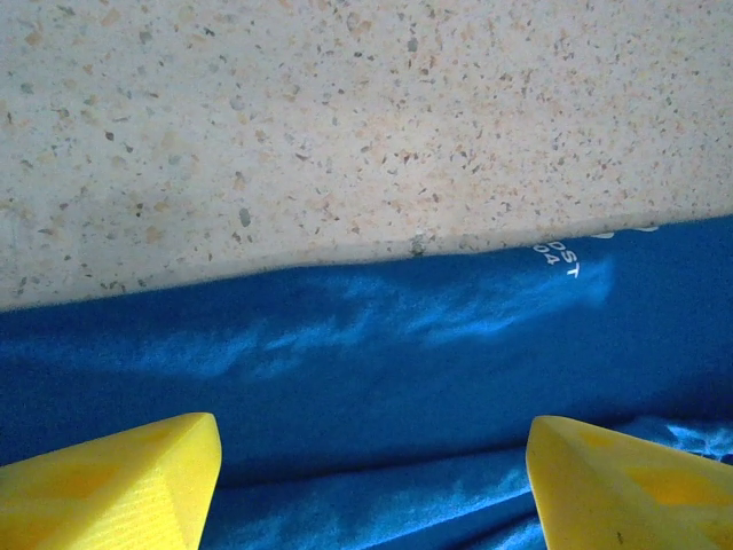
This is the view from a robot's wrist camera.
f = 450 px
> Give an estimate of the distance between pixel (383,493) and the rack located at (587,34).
No rack in view, so I can't say.
> For this image, determine the depth of pixel (170,508).
I'd estimate 7.3 cm.
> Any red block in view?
No.
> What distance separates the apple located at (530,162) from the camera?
This photo doesn't show any apple.
> Find a blue cloth. Give the pixel, then the depth in cm.
(378,355), 15.5 cm
